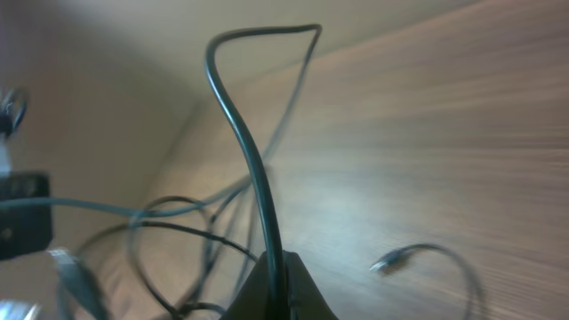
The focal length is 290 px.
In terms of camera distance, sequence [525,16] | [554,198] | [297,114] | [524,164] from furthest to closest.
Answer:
[297,114] → [525,16] → [524,164] → [554,198]

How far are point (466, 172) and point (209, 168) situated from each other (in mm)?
542

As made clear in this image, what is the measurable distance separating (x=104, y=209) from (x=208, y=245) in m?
0.516

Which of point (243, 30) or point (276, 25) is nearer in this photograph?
point (276, 25)

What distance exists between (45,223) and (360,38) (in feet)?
1.732

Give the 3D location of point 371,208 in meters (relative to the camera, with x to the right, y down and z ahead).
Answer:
(0.104, 0.058, 0.337)

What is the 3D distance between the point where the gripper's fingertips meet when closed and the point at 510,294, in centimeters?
22.2

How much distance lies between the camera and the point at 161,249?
2.141 ft

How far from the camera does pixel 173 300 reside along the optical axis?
51.5 cm

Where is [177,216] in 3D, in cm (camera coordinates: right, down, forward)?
(-24.7, 13.6, 68.0)

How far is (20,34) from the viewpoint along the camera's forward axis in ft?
2.428

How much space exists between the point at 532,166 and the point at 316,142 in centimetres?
27.3

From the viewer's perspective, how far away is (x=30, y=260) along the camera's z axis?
0.750 meters

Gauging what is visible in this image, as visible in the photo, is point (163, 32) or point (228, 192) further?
point (163, 32)

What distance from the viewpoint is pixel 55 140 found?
0.784 meters

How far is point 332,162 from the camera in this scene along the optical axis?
0.419 meters

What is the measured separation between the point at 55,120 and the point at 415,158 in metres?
0.905

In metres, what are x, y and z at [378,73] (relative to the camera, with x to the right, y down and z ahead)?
(0.151, -0.134, 0.449)

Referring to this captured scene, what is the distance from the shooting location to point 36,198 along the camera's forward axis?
0.818 feet

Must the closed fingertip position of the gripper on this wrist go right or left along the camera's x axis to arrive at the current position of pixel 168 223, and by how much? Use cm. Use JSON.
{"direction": "left", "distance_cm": 27.4}

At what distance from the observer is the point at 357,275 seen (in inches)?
12.04

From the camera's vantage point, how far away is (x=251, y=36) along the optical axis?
0.647 meters

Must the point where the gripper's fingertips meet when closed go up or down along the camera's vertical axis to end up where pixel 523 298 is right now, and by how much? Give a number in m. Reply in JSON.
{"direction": "down", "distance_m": 0.068}

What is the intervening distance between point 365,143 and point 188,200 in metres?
0.459

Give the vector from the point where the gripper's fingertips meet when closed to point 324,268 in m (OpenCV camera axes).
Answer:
(0.050, 0.094, 0.243)

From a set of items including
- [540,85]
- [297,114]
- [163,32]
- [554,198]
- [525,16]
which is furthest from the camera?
[163,32]
